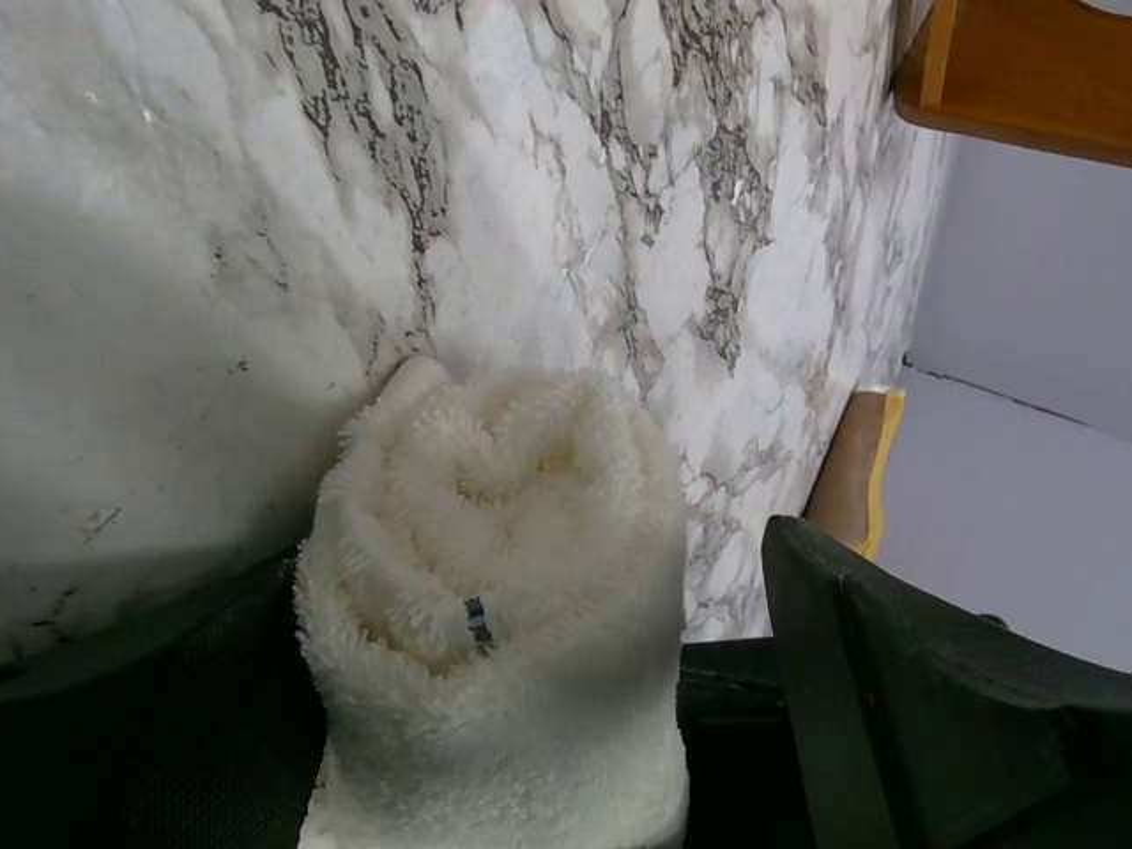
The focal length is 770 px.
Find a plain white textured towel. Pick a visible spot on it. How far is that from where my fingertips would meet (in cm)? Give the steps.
Where the fingertips would meet: at (561, 529), depth ≈ 14.9 cm
Plain white textured towel: at (496, 552), depth ≈ 11.1 cm
Forward = object depth − fingertip depth = 11.1 − 14.9 = -3.8 cm
Right of the fingertips ≈ -0.8 cm
Down from the fingertips ≈ -0.1 cm
Straight-line distance = √(forward² + right² + down²) = √((-3.8)² + (-0.8)² + (-0.1)²) = 3.9 cm
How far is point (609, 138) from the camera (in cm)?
17.5
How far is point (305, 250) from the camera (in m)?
0.115
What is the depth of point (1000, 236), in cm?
68.2
